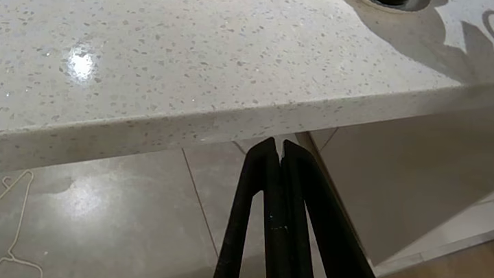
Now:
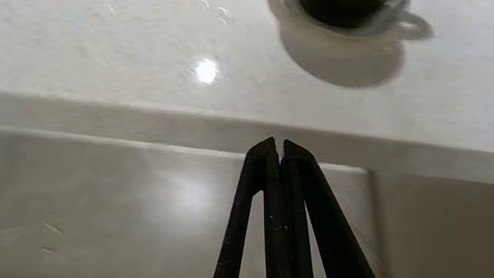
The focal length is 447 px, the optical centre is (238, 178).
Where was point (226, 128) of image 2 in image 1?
[366, 103]
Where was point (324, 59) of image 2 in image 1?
[399, 33]
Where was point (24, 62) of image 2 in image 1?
[203, 84]
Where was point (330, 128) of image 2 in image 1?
[432, 85]
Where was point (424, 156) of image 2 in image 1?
[484, 92]
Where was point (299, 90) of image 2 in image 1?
[398, 61]
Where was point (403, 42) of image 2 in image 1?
[436, 8]
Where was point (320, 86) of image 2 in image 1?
[408, 55]
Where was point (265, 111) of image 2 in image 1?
[388, 83]
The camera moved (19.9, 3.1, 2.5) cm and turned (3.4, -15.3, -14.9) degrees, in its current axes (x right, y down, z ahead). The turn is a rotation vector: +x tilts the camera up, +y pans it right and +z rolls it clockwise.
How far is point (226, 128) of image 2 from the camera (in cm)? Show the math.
Match in image 1: (366, 103)
Lens distortion: small
With the camera's turn undone = (366, 103) rotated by (-3.4, 15.3, 14.9) degrees = (521, 178)
Shift in x = 521 - 226 = 295 px
Pixels from centre = 521 - 238 = 283 px
Depth = (focal length · move right - pixels from centre · move ahead) / shift = (447 · 19.9 - 283 · 2.5) / 295 = (8895.3 - 707.5) / 295 = 8187.8 / 295 = 27.8 cm
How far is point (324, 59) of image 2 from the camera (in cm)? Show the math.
Match in image 1: (399, 33)
Lens distortion: small
With the camera's turn undone = (399, 33) rotated by (-3.4, 15.3, 14.9) degrees = (582, 110)
Shift in x = 582 - 324 = 258 px
Pixels from centre = 582 - 238 = 344 px
Depth = (focal length · move right - pixels from centre · move ahead) / shift = (447 · 19.9 - 344 · 2.5) / 258 = (8895.3 - 860) / 258 = 8035.3 / 258 = 31.1 cm
